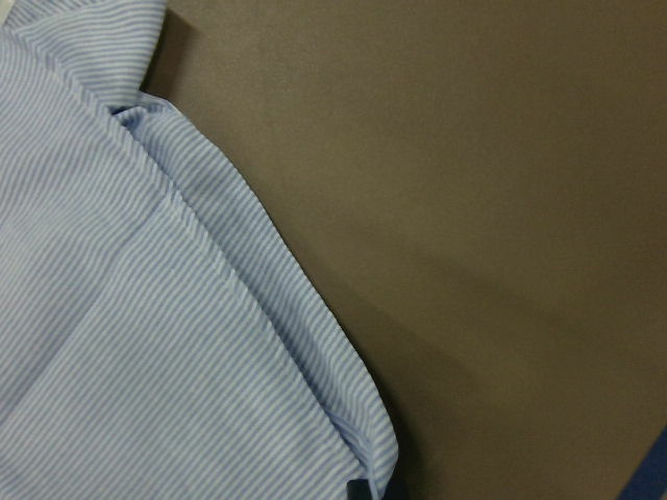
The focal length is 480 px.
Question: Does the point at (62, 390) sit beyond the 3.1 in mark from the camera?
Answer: Yes

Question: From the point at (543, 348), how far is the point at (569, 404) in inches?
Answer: 0.7 in

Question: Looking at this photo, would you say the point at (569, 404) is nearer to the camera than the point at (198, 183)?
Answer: Yes

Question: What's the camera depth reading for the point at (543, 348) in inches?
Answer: 6.1 in

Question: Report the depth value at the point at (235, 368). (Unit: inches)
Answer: 6.5 in

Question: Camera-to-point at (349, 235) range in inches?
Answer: 6.7 in

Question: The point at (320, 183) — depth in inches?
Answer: 6.9 in

